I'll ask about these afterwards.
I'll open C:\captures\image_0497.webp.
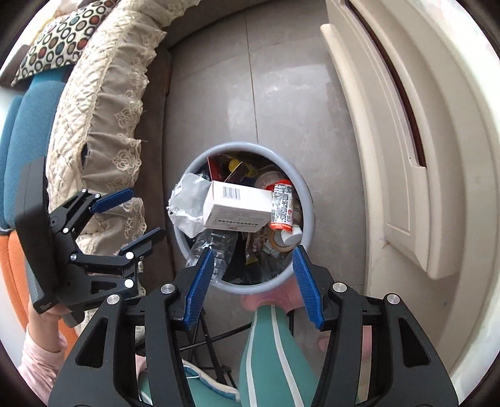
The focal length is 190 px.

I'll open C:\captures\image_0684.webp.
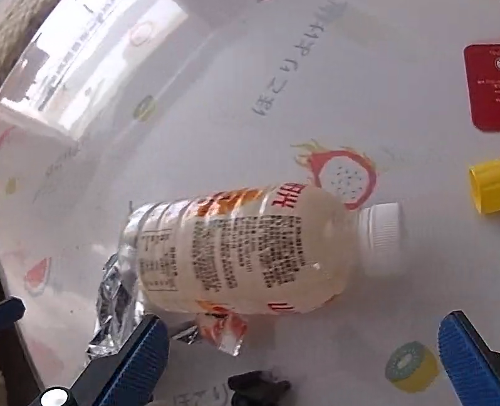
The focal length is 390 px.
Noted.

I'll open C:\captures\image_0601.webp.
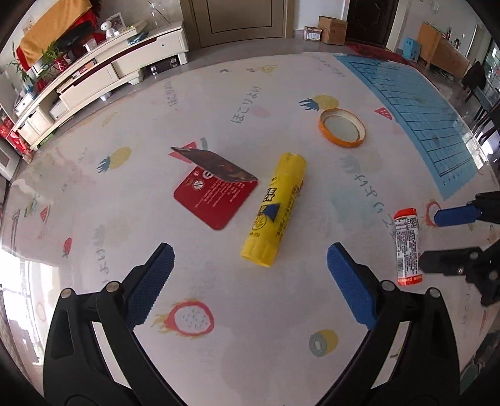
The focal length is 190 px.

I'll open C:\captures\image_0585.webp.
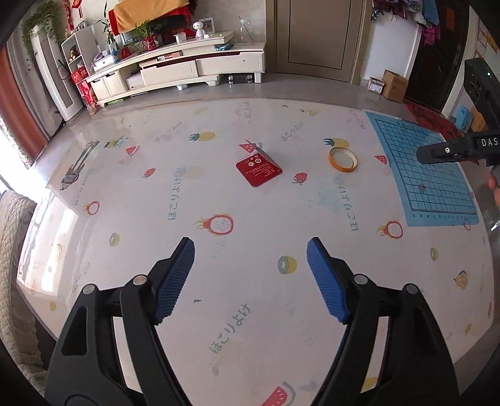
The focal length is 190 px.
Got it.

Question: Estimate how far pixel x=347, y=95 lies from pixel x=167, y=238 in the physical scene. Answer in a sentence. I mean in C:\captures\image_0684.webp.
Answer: The distance is about 0.140 m.

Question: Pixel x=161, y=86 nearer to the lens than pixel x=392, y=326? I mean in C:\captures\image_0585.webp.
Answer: No.

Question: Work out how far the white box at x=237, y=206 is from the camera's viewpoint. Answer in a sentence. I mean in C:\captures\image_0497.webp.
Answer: I'd estimate 0.250 m.

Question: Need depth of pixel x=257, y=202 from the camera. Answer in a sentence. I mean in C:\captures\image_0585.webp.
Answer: Pixel x=257, y=202 sits about 0.298 m away.

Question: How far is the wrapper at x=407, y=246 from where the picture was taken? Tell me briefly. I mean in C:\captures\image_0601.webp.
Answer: 0.133 m.

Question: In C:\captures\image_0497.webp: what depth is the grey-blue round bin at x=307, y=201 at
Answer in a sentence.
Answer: That's 0.244 m.

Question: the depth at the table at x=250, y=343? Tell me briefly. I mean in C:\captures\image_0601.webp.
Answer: Around 0.121 m.

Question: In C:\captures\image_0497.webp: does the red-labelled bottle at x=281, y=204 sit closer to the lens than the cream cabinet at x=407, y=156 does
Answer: No.

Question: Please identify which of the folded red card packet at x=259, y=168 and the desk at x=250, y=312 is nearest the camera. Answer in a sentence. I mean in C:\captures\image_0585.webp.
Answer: I'd say the desk.

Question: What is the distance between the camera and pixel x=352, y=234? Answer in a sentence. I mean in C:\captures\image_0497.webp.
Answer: I'd estimate 0.441 m.

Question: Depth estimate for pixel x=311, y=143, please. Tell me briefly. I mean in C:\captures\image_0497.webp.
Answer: Depth: 0.474 m.

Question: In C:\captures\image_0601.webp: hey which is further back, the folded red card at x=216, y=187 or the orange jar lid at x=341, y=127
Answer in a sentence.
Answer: It would be the orange jar lid.

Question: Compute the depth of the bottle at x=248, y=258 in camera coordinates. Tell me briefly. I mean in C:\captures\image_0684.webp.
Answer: Estimated at 0.158 m.

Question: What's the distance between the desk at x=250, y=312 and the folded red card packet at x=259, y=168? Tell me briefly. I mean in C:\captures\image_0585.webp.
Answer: Somewhere around 0.231 m.

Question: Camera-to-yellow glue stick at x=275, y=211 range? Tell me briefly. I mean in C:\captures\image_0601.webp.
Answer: Depth: 0.141 m.

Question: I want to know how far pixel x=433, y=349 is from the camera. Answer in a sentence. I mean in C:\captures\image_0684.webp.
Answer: Its depth is about 0.165 m.

